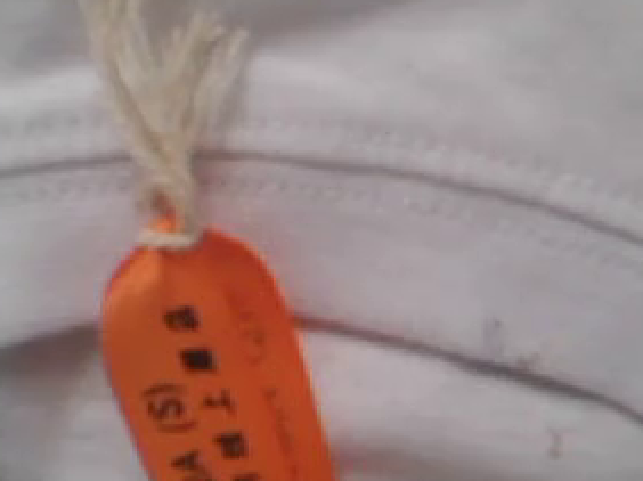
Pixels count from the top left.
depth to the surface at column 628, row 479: 12.1 cm
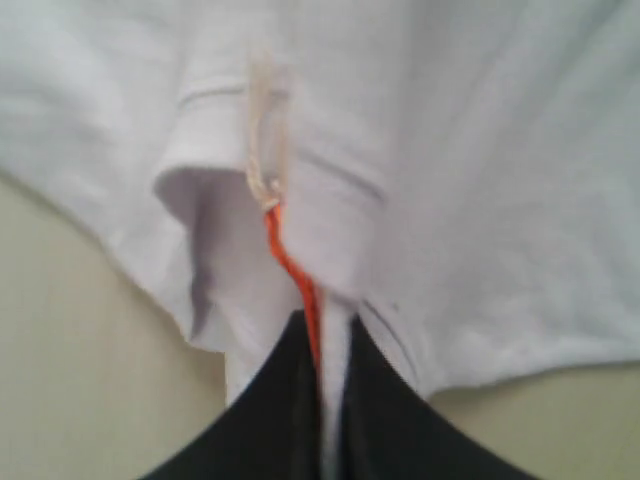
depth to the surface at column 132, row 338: 20.6 cm
